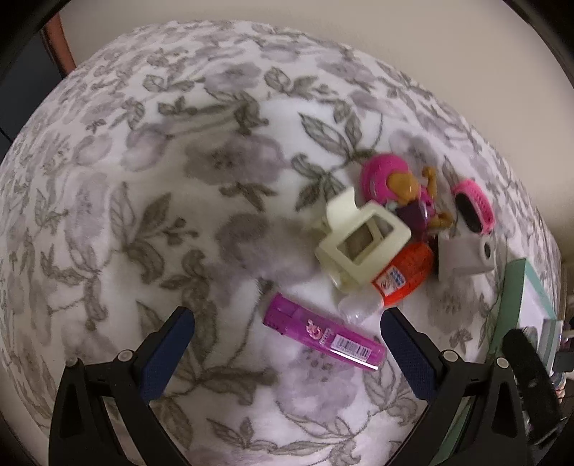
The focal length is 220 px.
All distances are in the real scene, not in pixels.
Measured point to point, pixel (110, 191) and pixel (386, 241) are 202 mm apart.
Measured in 3D, the distance from pixel (322, 342) to pixel (449, 304) is 118 mm.
A string stretched from pixel (336, 430) to pixel (242, 318) would measure 104 mm.
